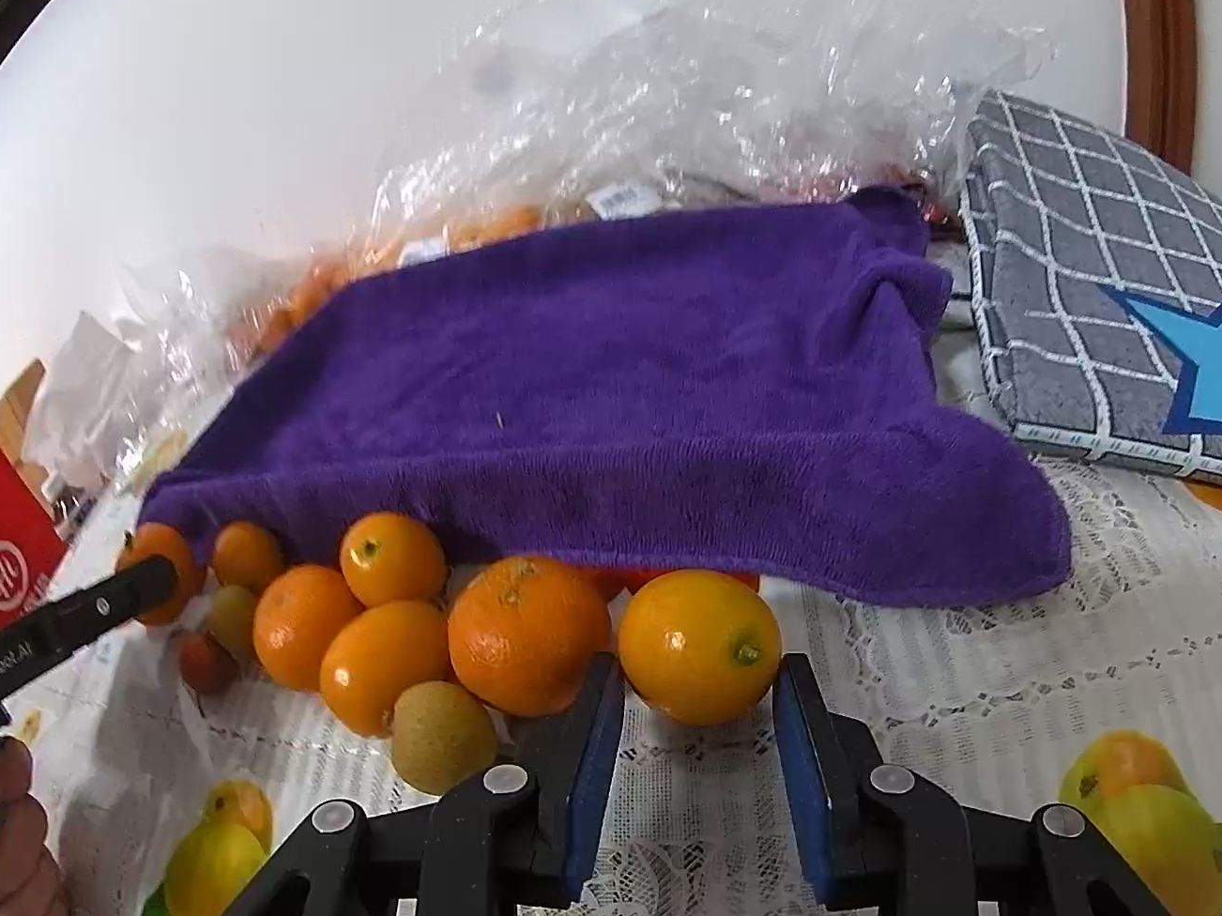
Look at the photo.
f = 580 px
Question: Determine if the checked grey cushion located at (x=1157, y=297) sits right or left of the greenish-brown fruit located at (x=444, y=734) in the picture.
1. left
2. right
Answer: 2

Question: is a 2 cm opening between the fingers too small for the small smooth orange located at (x=699, y=647)?
1. Yes
2. No
Answer: 1

Question: Left or right: which way does the greenish-brown fruit located at (x=444, y=734) travel to reach the small smooth orange located at (x=699, y=647) in this shot?
1. right
2. left
Answer: 1

Question: Where is the greenish-brown fruit located at (x=444, y=734) vertically in the frame compared to the checked grey cushion located at (x=1157, y=297), up or down?
1. up
2. down
Answer: 2

Question: If the robot picked up the checked grey cushion located at (x=1157, y=297), which way would it have to carry it in the image to reach the small smooth orange located at (x=699, y=647), down or up?
1. up
2. down
Answer: 2

Question: The checked grey cushion located at (x=1157, y=297) is where the greenish-brown fruit located at (x=444, y=734) needs to go. Does it have to move closer to the camera or farther from the camera?
1. farther
2. closer
Answer: 1

